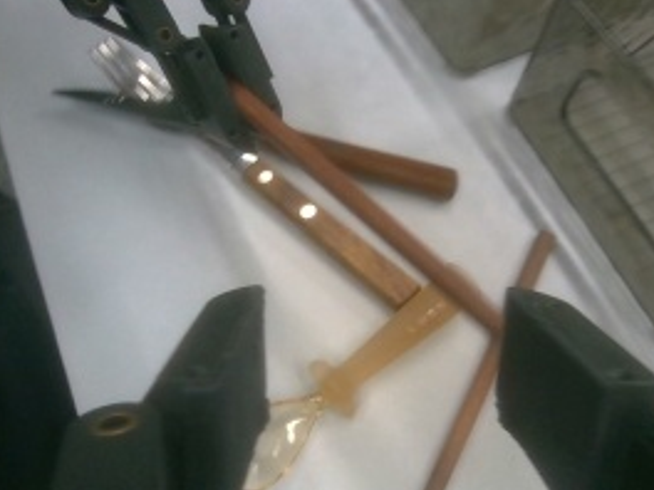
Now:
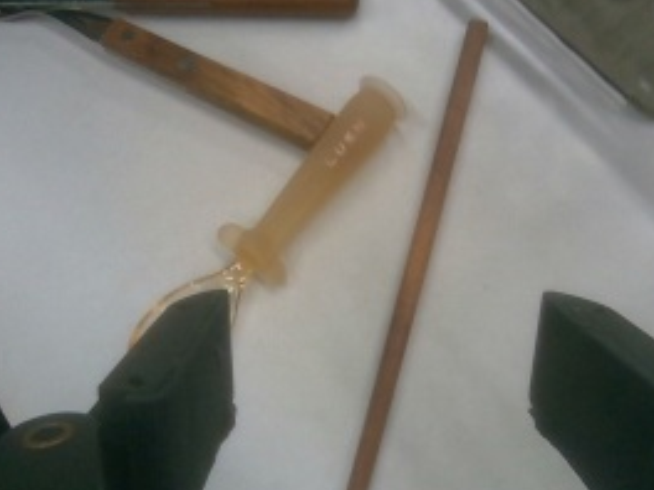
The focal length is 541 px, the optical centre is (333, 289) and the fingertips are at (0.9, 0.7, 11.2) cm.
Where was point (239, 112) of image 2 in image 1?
[343, 263]
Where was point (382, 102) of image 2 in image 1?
[461, 285]
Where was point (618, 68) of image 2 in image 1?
[651, 298]
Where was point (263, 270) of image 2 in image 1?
[337, 402]
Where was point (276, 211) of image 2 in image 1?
[358, 357]
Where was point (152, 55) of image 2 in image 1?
[282, 197]
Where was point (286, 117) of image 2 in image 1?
[381, 278]
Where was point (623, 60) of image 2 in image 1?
out of view
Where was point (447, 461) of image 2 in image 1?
out of view
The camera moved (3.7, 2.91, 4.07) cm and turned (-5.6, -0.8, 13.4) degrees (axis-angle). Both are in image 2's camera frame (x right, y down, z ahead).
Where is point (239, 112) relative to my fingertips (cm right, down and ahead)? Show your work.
In image 1: (343, 263)
Lens distortion: small
Corrected for the turn = (343, 263) rotated by (5.6, 0.8, -13.4) degrees = (338, 208)
Parallax in x = 338 - 239 = 99 px
Pixels from centre = 338 - 333 = 5 px
Depth = (focal length · move right - pixels from centre · move ahead) / parallax = (541 · 3.7 - 5 · 4.07) / 99 = (2001.7 - 20.35) / 99 = 1981.35 / 99 = 20.0 cm
Right of the camera = (x - centre x) · depth / focal length = (239 - 333) · 20.0 / 541 = -3.5 cm
Down from the camera = (y - centre y) · depth / focal length = (112 - 289) · 20.0 / 541 = -6.5 cm
Offset = (right, down, depth) - fingertips = (-3.5, -6.5, 20.0) - (0.9, 0.7, 11.2) = (-4.4, -7.2, 8.8) cm
Would the fingertips close on that exact spot? no
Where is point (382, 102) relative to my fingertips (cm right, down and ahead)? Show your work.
In image 1: (461, 285)
Lens distortion: small
Corrected for the turn = (461, 285) rotated by (5.6, 0.8, -13.4) degrees = (459, 201)
Parallax in y = 201 - 102 = 99 px
Pixels from centre = 201 - 289 = -88 px
Depth = (focal length · move down - pixels from centre · move ahead) / parallax = (541 · 2.91 - (-88) · 4.07) / 99 = (1574.31 - (-358.16)) / 99 = 1932.47 / 99 = 19.5 cm
Right of the camera = (x - centre x) · depth / focal length = (382 - 333) · 19.5 / 541 = 1.8 cm
Down from the camera = (y - centre y) · depth / focal length = (102 - 289) · 19.5 / 541 = -6.7 cm
Offset = (right, down, depth) - fingertips = (1.8, -6.7, 19.5) - (0.9, 0.7, 11.2) = (0.9, -7.4, 8.3) cm
Would the fingertips close on that exact spot? no
